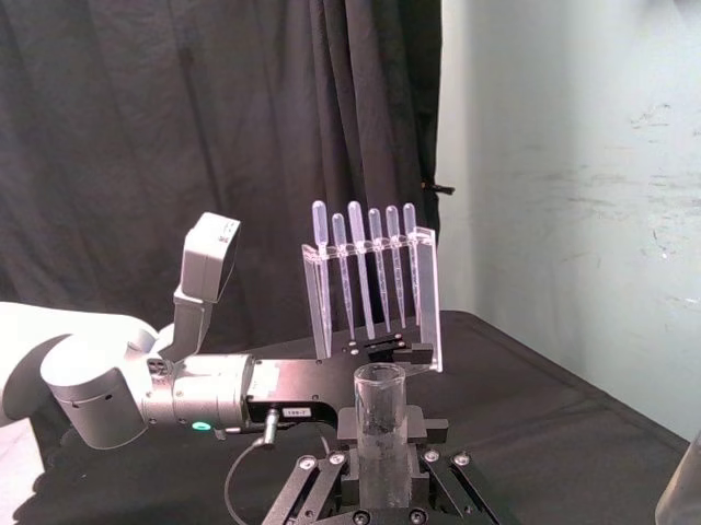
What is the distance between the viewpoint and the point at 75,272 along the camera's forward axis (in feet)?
3.76

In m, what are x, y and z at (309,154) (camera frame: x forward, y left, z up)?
(1.113, 0.117, 0.297)

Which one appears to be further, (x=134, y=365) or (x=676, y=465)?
(x=676, y=465)

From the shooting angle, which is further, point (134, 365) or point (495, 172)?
point (495, 172)

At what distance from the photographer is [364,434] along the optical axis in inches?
5.67

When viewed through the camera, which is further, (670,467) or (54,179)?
(54,179)

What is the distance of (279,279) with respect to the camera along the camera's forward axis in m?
1.25

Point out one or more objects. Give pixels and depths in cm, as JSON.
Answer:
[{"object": "tube", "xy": [381, 423], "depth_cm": 14.3}]

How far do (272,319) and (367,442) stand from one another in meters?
1.16

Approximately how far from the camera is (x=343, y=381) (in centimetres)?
33.5

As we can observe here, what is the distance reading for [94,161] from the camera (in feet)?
3.58

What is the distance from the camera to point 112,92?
41.83 inches

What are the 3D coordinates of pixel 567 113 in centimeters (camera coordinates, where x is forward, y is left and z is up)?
(86.2, -42.9, 31.5)

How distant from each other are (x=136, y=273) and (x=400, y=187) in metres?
0.76

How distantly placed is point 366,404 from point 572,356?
96.1 cm

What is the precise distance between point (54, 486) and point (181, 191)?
84.0 centimetres

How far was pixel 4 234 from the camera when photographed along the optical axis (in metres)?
1.09

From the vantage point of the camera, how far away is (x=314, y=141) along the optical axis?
109.9 cm
